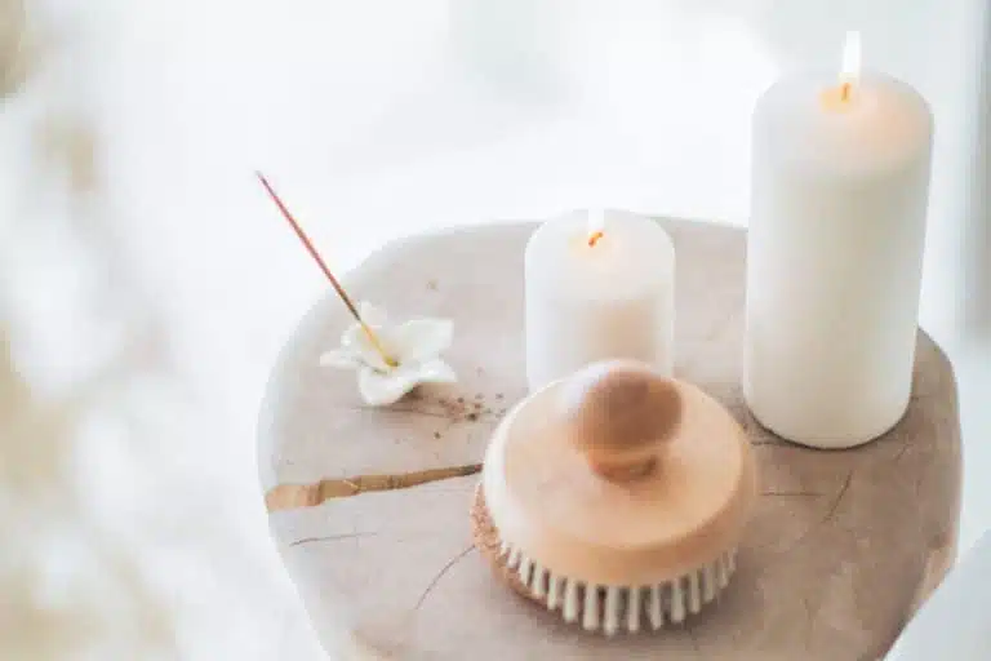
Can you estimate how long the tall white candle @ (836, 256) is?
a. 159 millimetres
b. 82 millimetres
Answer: a
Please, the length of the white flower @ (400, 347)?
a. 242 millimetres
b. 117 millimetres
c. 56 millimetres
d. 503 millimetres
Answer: c
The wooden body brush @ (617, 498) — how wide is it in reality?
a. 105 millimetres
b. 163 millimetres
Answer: a
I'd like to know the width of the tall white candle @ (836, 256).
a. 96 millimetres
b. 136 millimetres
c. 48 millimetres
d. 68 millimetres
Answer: d
